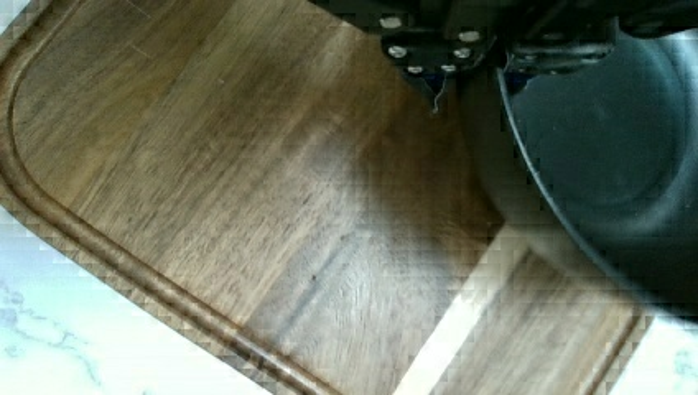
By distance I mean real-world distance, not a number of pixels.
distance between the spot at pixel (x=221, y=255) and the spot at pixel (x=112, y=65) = 9.2 centimetres
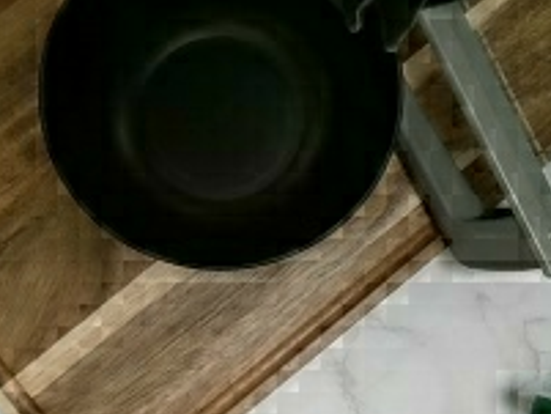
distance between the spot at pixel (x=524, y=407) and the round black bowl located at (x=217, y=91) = 23.2 centimetres
